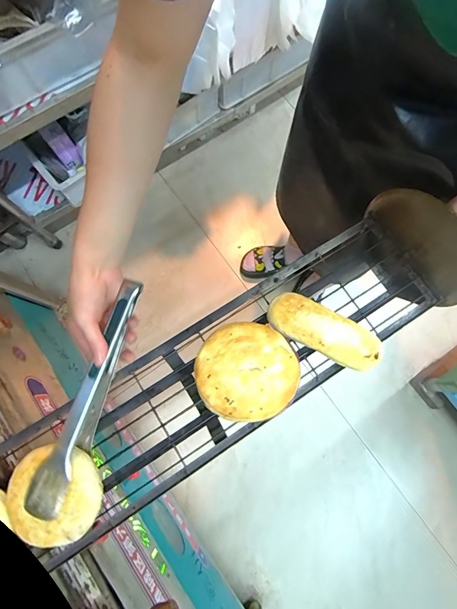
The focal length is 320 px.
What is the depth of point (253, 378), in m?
0.364
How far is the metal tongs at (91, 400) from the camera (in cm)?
39.4
